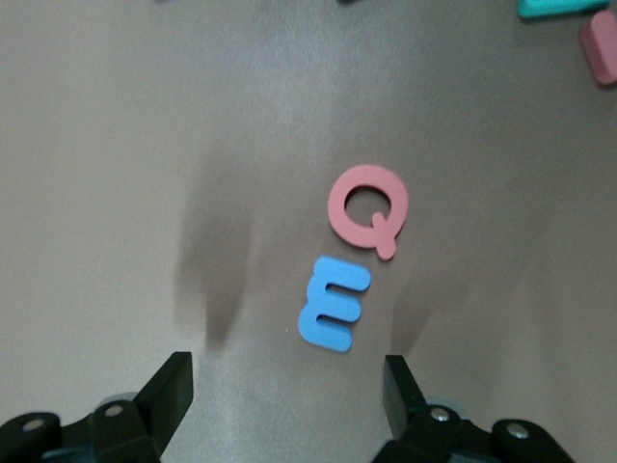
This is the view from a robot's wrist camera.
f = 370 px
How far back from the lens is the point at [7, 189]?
The point at [7, 189] sits about 0.165 m away.
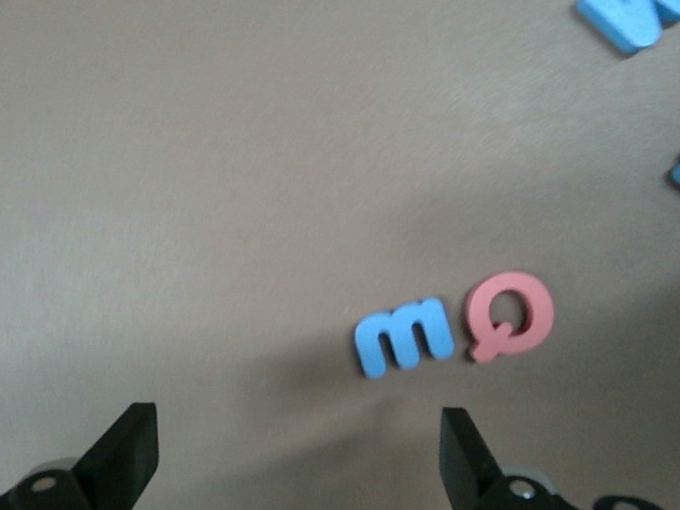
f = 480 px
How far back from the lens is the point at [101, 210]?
The point at [101, 210] sits about 0.198 m away.
